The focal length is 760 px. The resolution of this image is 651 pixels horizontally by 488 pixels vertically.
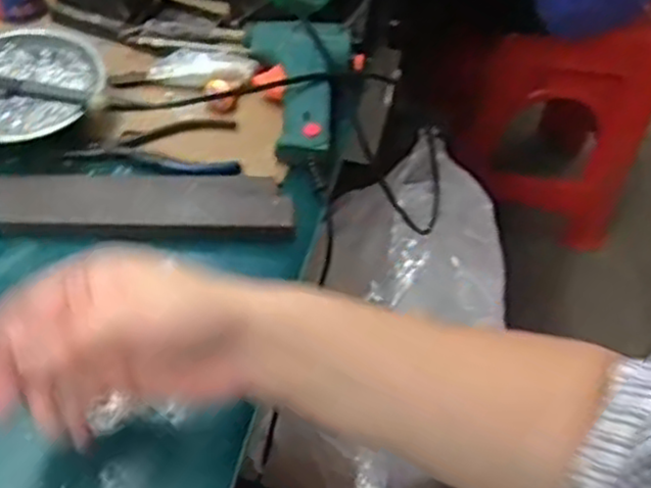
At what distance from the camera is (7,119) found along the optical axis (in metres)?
0.56

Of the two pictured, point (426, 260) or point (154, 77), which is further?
point (426, 260)

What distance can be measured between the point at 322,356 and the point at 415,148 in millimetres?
416

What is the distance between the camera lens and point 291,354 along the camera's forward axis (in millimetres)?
379

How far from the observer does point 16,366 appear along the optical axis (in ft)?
1.09

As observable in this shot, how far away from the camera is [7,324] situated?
1.118 feet

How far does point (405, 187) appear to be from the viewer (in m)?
0.77

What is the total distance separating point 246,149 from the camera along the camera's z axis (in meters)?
0.59

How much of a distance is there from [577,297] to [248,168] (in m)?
1.32

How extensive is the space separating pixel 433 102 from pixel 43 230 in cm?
115.3

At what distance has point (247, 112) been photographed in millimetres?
601

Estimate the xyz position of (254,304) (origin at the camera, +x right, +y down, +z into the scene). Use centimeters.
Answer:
(-3.5, 2.9, 36.4)

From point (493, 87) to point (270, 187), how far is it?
1.02m

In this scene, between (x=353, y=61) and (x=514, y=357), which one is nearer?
(x=514, y=357)

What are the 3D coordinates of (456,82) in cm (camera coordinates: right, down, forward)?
(23.3, -30.1, 147.7)

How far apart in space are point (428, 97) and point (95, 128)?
107.3cm

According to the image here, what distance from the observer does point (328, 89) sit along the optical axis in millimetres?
597

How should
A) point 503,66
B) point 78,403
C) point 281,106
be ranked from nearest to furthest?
point 78,403
point 281,106
point 503,66

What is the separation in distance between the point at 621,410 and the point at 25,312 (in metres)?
0.27

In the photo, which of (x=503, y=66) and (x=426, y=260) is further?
(x=503, y=66)

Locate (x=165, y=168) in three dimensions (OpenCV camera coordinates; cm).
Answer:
(-12.1, -5.7, 55.9)

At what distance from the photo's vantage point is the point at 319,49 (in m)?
0.61

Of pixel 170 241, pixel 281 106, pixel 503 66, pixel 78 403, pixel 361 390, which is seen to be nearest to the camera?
pixel 78 403
